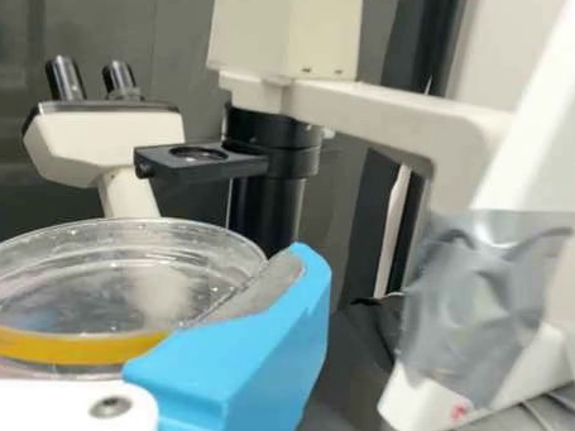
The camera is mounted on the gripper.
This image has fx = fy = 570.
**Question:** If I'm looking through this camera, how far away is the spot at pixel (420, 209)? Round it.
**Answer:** Close to 108 centimeters.

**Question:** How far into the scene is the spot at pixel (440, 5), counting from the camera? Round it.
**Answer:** I'd say 96 centimeters.

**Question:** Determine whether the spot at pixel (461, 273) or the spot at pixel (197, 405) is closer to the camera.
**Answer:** the spot at pixel (197, 405)

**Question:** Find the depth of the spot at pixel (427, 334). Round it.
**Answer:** About 21 centimeters.

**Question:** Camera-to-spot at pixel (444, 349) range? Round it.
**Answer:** The depth is 21 centimeters.

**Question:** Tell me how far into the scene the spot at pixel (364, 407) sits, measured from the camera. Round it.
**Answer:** The spot at pixel (364, 407) sits about 38 centimeters away.

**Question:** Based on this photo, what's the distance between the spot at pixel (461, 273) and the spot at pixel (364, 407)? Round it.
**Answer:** It's about 21 centimeters.

